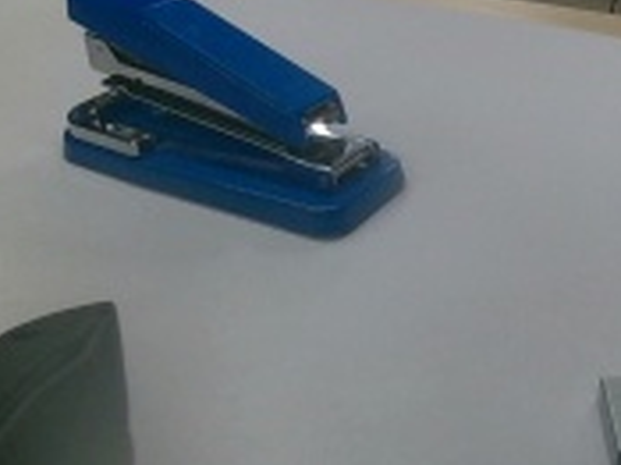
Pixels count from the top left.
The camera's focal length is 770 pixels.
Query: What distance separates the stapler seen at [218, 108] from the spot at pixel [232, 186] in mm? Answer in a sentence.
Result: They're about 30 mm apart.
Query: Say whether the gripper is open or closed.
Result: Open
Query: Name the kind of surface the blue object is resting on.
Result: A pale grey, flat surface
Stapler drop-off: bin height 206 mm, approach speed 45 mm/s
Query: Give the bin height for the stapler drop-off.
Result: 206 mm
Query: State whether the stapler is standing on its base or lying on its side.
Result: Standing on its base
